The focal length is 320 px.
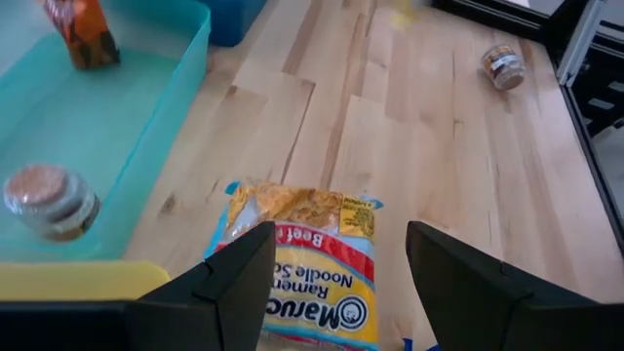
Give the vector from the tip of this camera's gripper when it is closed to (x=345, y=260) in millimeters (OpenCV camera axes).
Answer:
(11, 37, 106)

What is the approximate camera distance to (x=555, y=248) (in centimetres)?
31.7

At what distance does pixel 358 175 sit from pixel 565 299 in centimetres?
26.0

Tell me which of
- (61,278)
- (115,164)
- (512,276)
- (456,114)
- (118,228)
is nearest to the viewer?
(512,276)

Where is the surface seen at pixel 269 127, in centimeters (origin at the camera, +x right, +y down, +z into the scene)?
(-4.7, -5.3, 32.6)

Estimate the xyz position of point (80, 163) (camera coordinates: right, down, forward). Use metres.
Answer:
(-0.196, -0.013, 0.262)

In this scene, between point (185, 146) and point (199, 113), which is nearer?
point (185, 146)

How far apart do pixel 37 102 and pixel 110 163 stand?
0.097 meters

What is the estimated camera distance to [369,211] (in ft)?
0.798

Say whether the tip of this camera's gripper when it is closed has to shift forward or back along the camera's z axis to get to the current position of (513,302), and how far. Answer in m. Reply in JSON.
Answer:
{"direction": "back", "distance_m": 0.052}

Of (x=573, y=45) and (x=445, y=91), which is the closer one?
(x=445, y=91)

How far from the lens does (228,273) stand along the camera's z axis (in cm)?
6.8

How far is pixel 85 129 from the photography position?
280 millimetres

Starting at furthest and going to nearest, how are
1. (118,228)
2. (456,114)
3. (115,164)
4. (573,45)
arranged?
(573,45), (456,114), (115,164), (118,228)

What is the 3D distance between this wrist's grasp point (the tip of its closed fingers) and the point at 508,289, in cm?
5.6

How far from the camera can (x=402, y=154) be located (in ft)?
1.127

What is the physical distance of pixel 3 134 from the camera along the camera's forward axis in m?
0.261

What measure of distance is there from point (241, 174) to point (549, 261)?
310mm

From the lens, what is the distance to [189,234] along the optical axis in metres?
0.250

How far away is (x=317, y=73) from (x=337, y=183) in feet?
0.515

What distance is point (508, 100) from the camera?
0.441m

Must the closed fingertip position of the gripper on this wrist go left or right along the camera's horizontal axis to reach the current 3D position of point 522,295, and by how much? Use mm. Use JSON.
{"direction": "right", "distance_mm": 29}

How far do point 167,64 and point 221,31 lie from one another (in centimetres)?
7.2

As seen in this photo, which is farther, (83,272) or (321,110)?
(321,110)

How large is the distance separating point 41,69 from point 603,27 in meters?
0.891

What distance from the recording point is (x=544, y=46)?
55.3 cm

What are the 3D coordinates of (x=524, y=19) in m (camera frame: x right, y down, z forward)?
(0.373, -0.285, 0.557)
